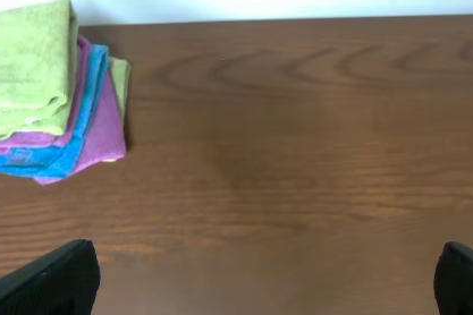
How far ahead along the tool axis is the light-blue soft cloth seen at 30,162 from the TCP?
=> Around 28.4 cm
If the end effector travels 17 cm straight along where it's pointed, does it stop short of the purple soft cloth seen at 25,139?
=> Yes
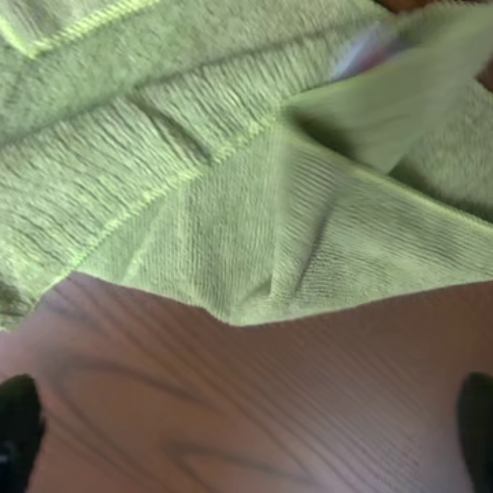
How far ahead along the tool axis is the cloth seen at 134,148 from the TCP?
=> Around 11.2 cm
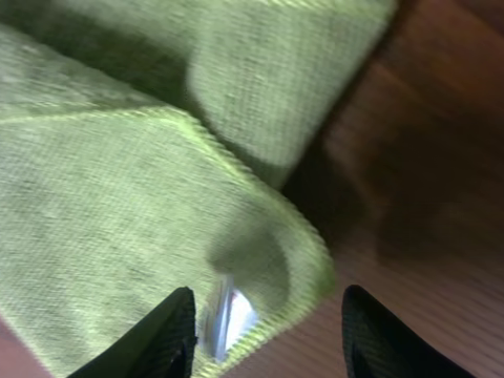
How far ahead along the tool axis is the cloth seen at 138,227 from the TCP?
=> Around 2.3 cm
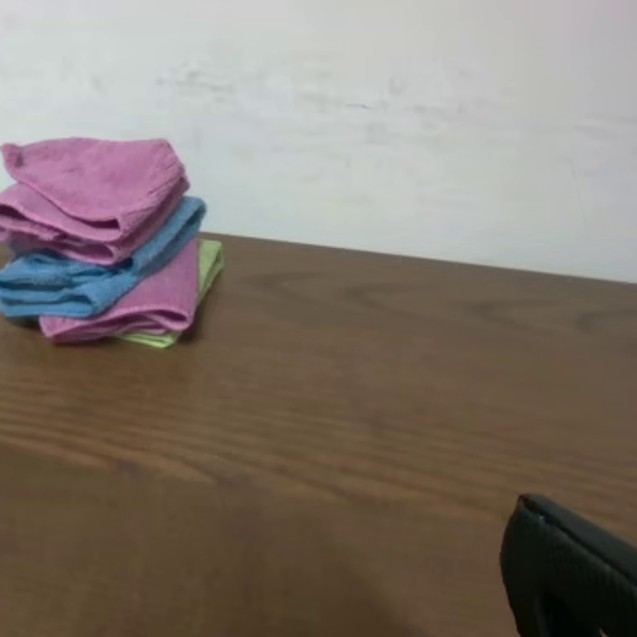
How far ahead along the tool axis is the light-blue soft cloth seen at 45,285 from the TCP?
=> Around 30.5 cm
